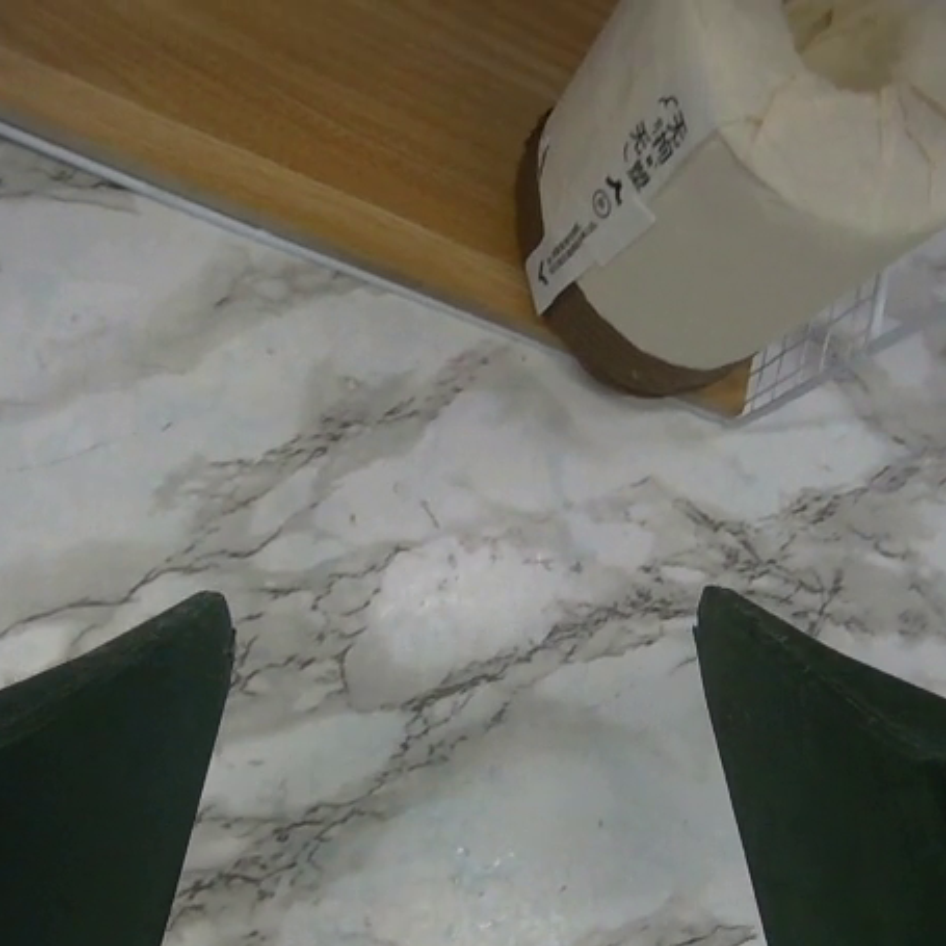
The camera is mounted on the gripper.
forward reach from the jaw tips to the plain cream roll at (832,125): 0.114 meters
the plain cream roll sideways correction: 0.089 meters to the right
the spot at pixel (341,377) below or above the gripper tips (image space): above
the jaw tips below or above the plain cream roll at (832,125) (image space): below
